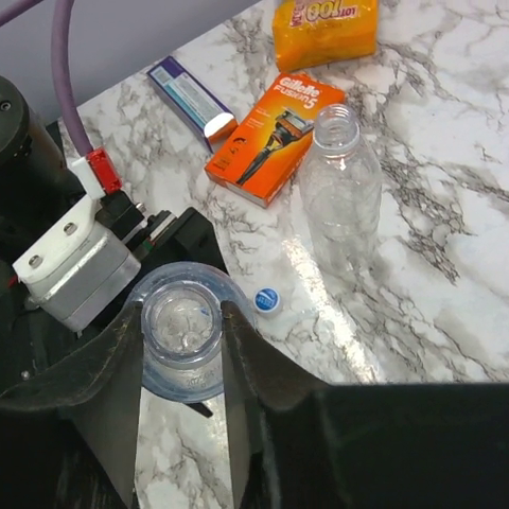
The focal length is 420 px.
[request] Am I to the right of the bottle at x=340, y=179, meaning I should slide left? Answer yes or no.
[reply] No.
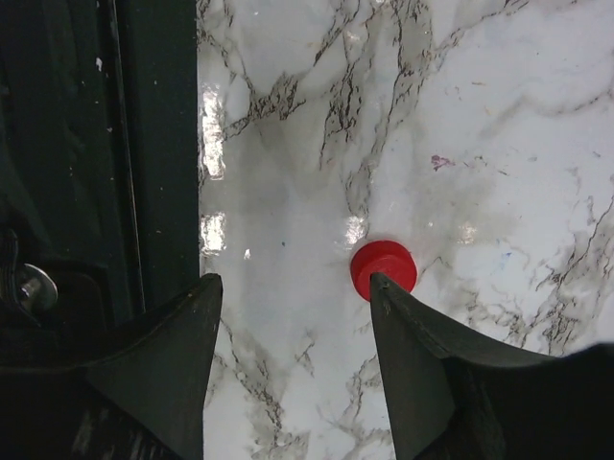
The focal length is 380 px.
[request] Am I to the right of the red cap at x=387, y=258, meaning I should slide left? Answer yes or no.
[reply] No.
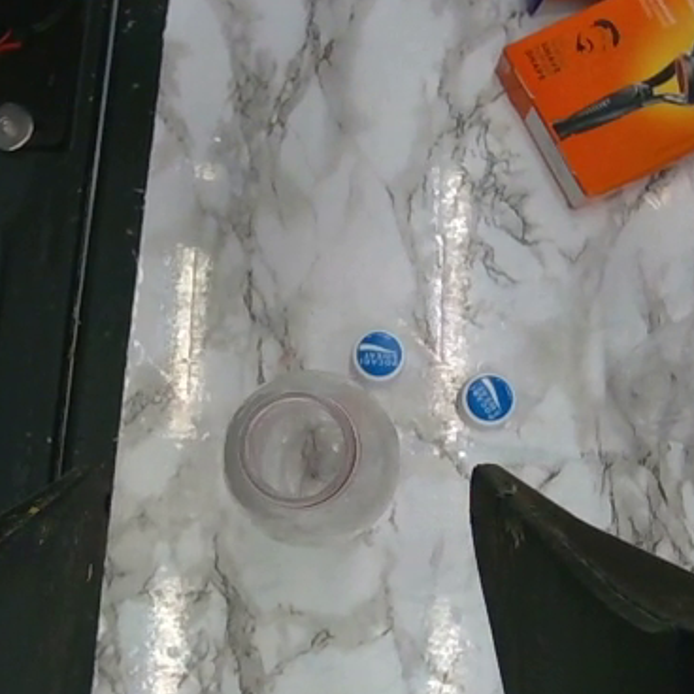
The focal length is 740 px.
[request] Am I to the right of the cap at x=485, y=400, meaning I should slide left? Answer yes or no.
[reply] No.
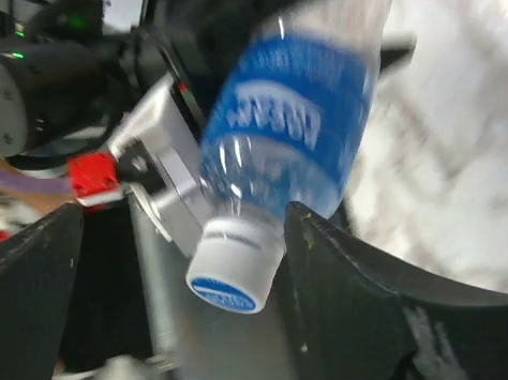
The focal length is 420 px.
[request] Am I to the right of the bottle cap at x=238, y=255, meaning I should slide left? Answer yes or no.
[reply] No.
